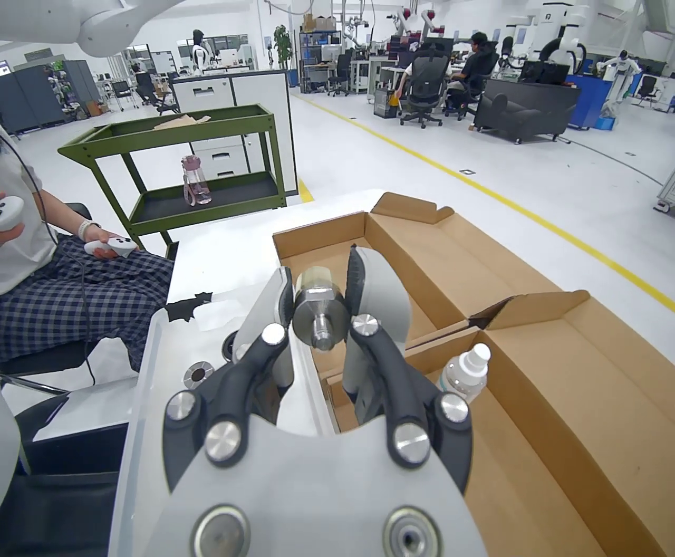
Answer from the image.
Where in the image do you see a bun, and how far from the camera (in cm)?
I can't tell, because I don't see any bun.
Find the distance between the spot at pixel (551,117) and the spot at pixel (88,283). Measure in cm. Round it.
Roughly 448 cm in a straight line.
What's the camera's distance to the spot at pixel (110,102) (cm)? Round it.
The spot at pixel (110,102) sits about 498 cm away.
is there a black sofa here
yes
